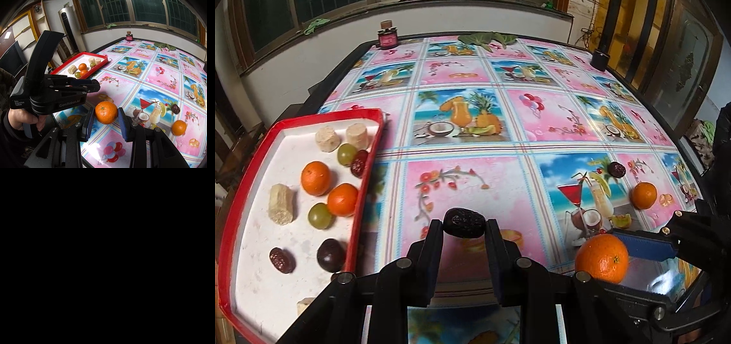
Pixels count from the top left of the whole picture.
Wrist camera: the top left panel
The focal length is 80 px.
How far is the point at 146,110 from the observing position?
0.17 metres

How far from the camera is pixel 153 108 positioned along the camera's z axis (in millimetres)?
165

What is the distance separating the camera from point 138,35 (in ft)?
3.47

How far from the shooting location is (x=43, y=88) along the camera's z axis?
8.3 centimetres

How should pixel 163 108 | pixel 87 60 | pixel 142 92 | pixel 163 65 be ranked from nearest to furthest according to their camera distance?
pixel 163 108 → pixel 142 92 → pixel 163 65 → pixel 87 60

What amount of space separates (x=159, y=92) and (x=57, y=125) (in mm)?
305

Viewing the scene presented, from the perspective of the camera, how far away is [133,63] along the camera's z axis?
31.1 cm

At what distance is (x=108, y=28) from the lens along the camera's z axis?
1.23m

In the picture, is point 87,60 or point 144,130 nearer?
point 144,130

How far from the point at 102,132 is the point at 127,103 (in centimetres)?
9.1

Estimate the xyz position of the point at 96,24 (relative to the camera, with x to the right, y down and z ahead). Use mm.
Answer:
(-209, -1545, 1437)

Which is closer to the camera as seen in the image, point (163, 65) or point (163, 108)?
point (163, 108)

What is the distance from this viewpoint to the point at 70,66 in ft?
1.31

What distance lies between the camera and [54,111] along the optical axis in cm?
8.2

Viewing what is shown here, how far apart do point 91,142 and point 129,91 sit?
164 mm

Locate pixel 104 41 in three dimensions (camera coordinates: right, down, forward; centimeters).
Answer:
(-1.6, -106.7, 155.1)

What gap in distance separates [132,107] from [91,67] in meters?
0.24
